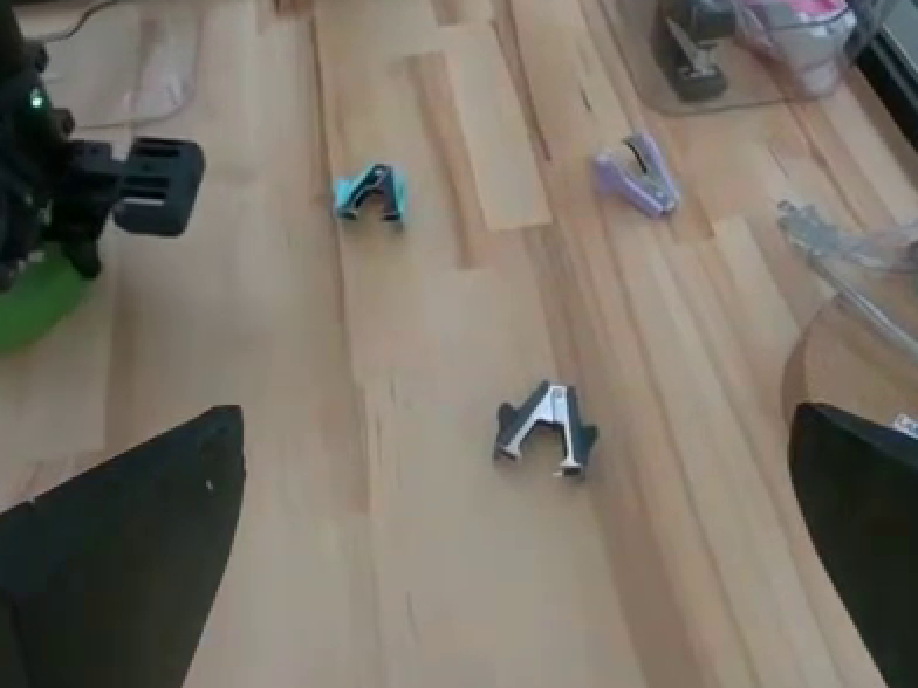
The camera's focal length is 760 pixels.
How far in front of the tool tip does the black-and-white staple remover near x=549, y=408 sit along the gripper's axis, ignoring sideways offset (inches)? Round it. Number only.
10
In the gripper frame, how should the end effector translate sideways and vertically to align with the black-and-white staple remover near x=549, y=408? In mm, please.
right by 39, then down by 135
